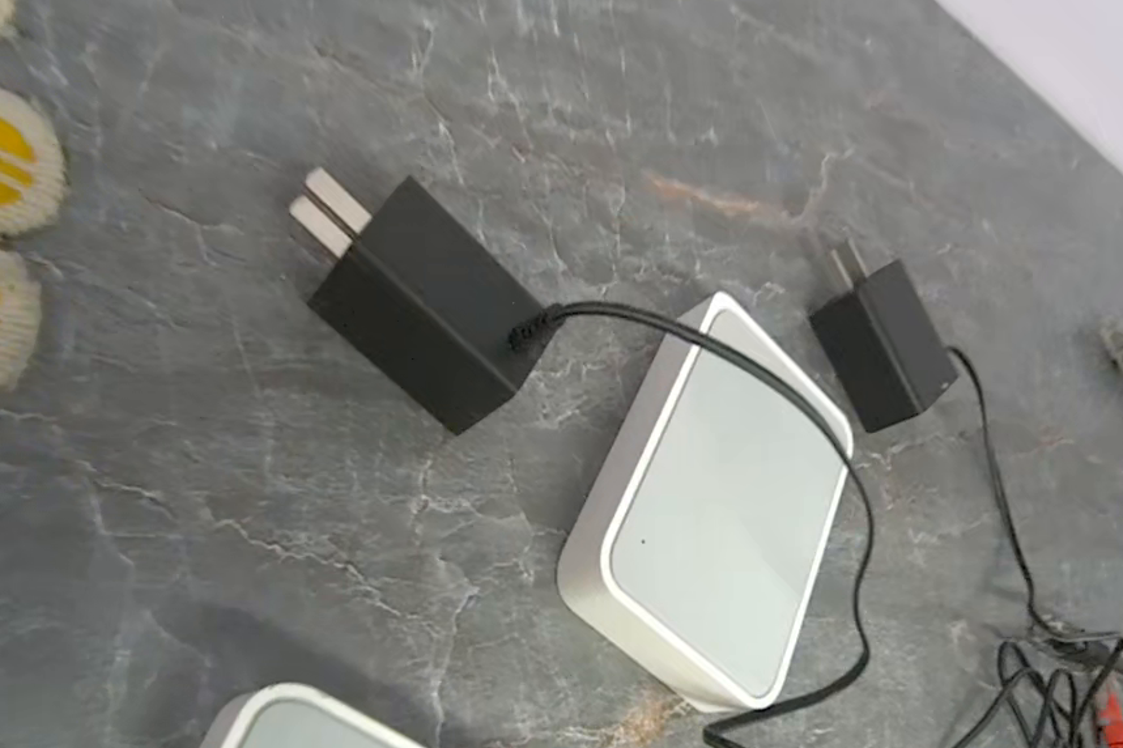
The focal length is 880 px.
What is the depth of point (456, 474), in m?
0.234
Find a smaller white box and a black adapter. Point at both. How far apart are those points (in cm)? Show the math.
Smaller white box: pixel (693, 552), depth ≈ 24.6 cm
Black adapter: pixel (424, 301), depth ≈ 20.0 cm
Offset in the image plane ≈ 8.6 cm
Depth offset = 24.6 − 20.0 = 4.6 cm
Distance = √(offset in the image plane² + depth offset²) = √(8.6² + 4.6²) = 9.8 cm
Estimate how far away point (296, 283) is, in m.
0.219
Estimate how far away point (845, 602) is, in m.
0.310
